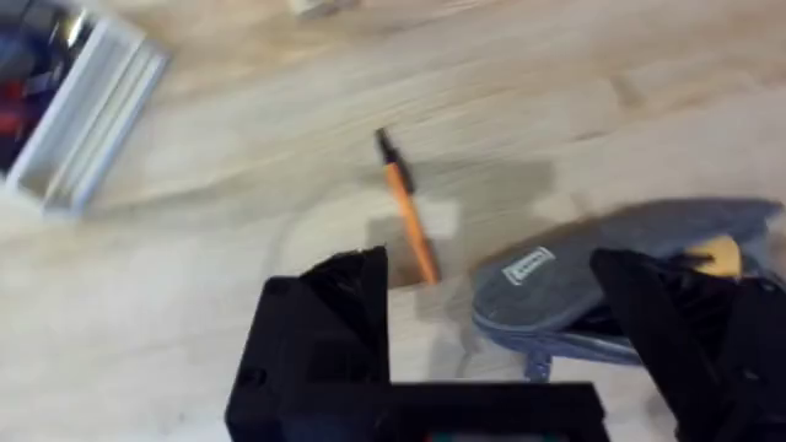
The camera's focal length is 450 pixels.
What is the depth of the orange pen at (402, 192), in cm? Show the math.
True size ≈ 14.8 cm
Opposite edges: (381, 128), (433, 284)
Size in the image = sqrt((433 - 381)^2 + (284 - 128)^2) = 164 px
Depth = focal length * true size / size in the image = 450 * 14.8 / 164 = 40.6 cm
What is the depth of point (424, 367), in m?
0.40
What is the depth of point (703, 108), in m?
0.39
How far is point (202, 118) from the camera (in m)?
0.42
